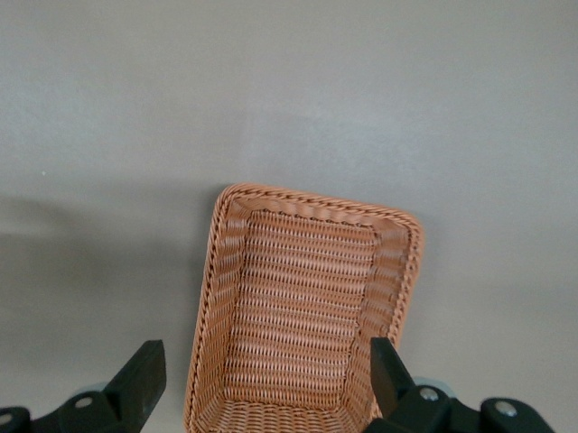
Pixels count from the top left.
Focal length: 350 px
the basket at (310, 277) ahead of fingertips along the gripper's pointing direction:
12 inches.
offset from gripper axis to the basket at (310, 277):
Right by 2 inches, down by 2 inches.
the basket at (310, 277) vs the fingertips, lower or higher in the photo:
Higher.
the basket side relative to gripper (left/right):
Right.
